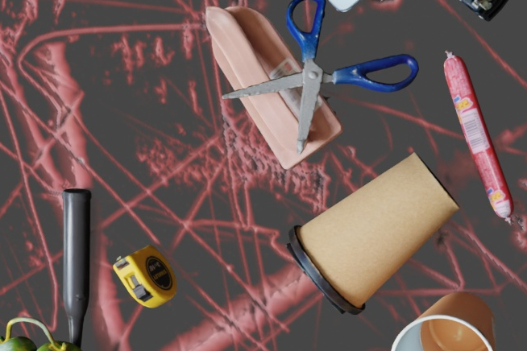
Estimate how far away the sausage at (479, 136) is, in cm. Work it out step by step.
Edges: (448, 51), (506, 221)
Real span across the line of sight ≈ 14.9 cm
Span in the image = sqrt((506 - 448)^2 + (221 - 51)^2) = 180 px
Focal length ≈ 740 px
Depth = focal length * real span / span in the image = 740 * 14.9 / 180 = 61.3 cm
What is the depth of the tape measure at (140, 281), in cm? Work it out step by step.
Edges: (131, 253), (165, 303)
Real span across the line of sight ≈ 5.7 cm
Span in the image = sqrt((165 - 131)^2 + (303 - 253)^2) = 60 px
Depth = focal length * real span / span in the image = 740 * 5.7 / 60 = 70.3 cm
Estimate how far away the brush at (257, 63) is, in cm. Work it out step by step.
Edges: (212, 6), (309, 156)
Real span across the line of sight ≈ 15.1 cm
Span in the image = sqrt((309 - 212)^2 + (156 - 6)^2) = 179 px
Depth = focal length * real span / span in the image = 740 * 15.1 / 179 = 62.4 cm
